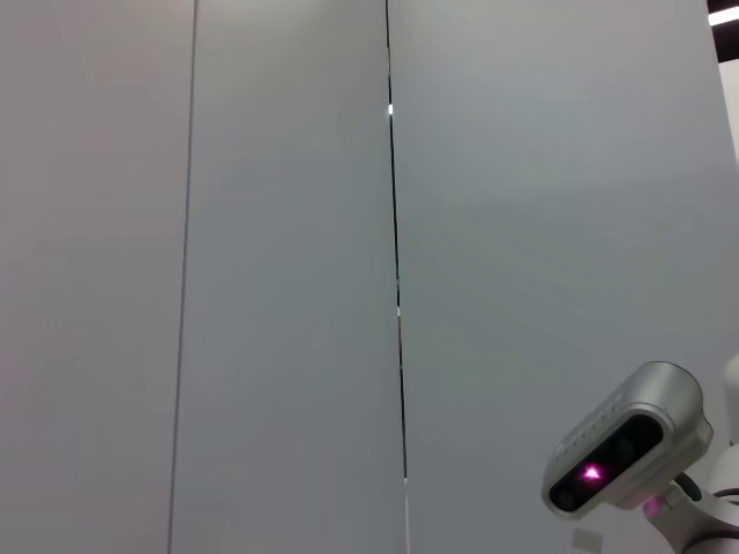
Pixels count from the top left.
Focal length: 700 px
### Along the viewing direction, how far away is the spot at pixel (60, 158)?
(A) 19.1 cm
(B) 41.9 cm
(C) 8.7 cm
B

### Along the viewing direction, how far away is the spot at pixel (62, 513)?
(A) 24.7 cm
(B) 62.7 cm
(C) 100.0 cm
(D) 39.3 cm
D

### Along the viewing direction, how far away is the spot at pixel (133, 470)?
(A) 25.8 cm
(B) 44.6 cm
B

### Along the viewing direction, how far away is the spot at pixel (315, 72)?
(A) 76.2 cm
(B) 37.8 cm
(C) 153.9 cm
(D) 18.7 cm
A

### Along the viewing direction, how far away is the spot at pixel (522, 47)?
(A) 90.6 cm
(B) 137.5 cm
A

